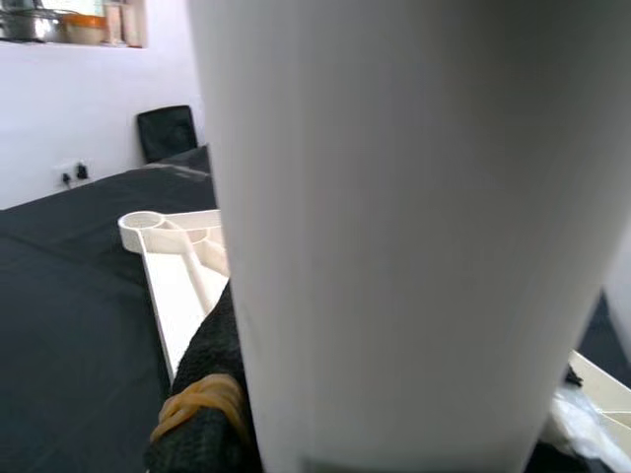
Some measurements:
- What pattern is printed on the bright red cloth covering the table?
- The cloth covering the table is black, not bright red, and looks plain.
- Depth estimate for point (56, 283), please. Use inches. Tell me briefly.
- Depth: 18.7 inches.
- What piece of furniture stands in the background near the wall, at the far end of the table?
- A black chair
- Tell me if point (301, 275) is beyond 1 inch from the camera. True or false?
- true
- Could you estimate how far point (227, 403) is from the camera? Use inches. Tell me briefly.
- It's roughly 2.6 inches from the lens.
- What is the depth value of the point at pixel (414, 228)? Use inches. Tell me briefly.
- 1.9 inches from the camera.
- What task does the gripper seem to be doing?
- It seems to be handling a large, smooth pale object above a table.
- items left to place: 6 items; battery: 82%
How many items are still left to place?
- 6 items
